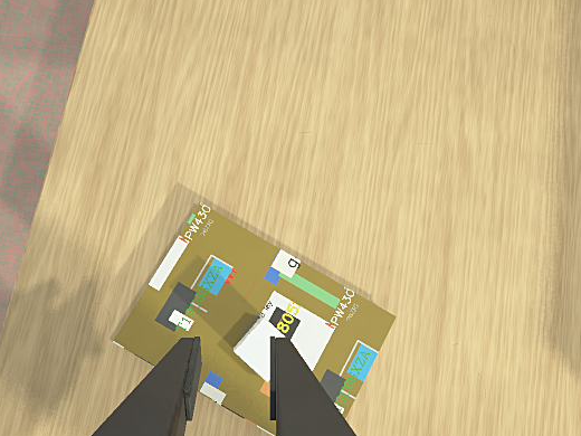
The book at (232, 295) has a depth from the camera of 0.386 m.
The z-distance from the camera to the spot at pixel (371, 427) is 0.393 m.
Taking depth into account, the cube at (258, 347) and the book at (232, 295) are 0.050 m apart.
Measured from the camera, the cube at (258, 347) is 0.352 m away.
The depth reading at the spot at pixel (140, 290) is 0.391 m.
